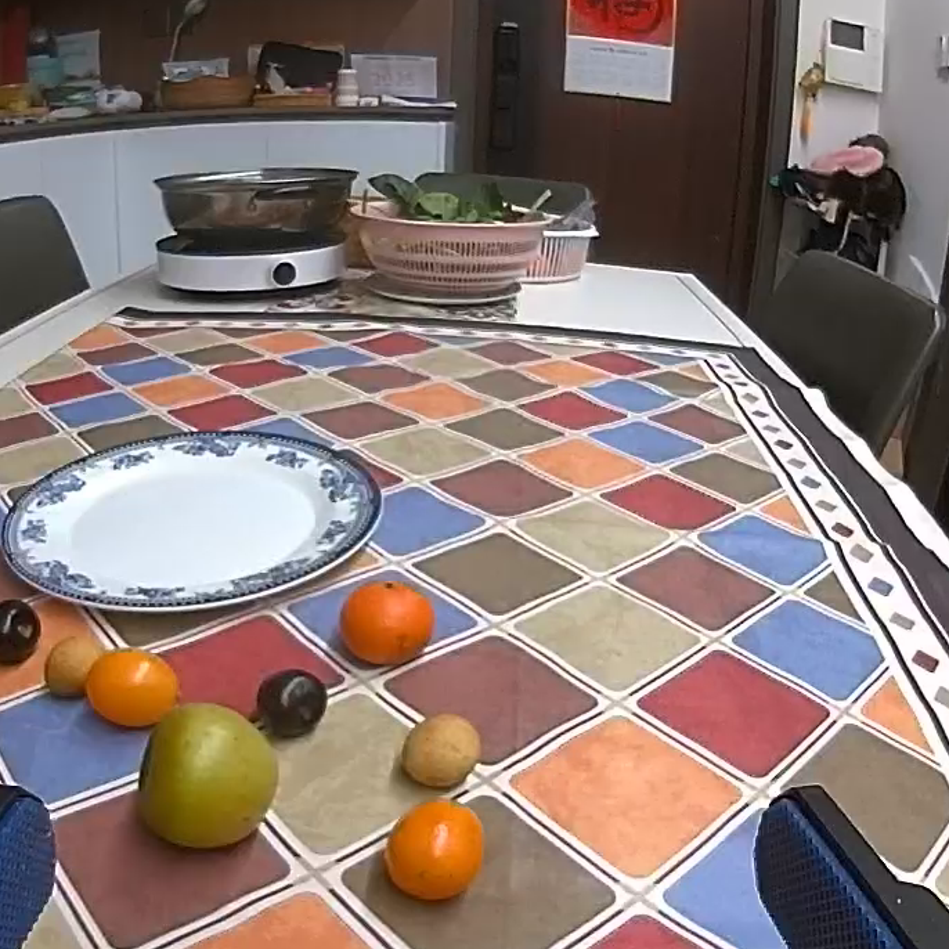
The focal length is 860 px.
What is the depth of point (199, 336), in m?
0.847
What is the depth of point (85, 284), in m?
1.222
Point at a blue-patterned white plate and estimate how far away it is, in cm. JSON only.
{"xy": [173, 518], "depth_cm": 48.3}
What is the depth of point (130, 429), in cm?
61.8
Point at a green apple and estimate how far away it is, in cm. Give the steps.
Location: (212, 768)
Endpoints: (143, 763), (274, 792)
Apparent size = √((274 − 143)² + (792 − 763)²) = 134 px
Physical size ≈ 4.3 cm
Distance from the camera = focal length × physical size / apparent size = 860 × 4.3 / 134 = 27.6 cm
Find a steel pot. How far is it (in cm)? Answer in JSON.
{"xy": [289, 199], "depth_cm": 91.8}
